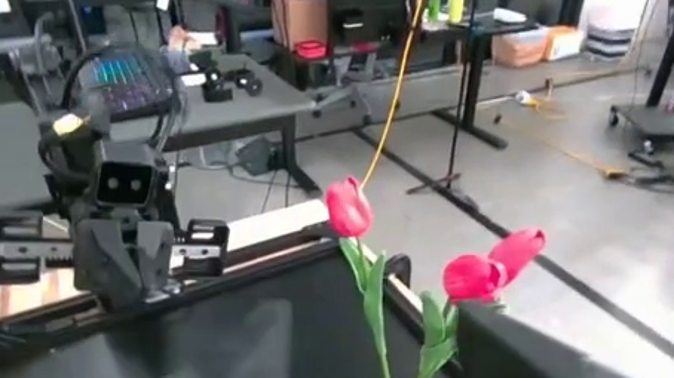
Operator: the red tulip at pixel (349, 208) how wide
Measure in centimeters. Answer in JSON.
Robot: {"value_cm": 3.5}
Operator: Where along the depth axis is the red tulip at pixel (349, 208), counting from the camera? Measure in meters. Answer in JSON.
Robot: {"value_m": 0.396}
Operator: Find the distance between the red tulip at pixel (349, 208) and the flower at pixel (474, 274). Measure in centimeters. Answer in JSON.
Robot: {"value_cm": 13.1}
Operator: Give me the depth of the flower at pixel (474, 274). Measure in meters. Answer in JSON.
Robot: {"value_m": 0.300}
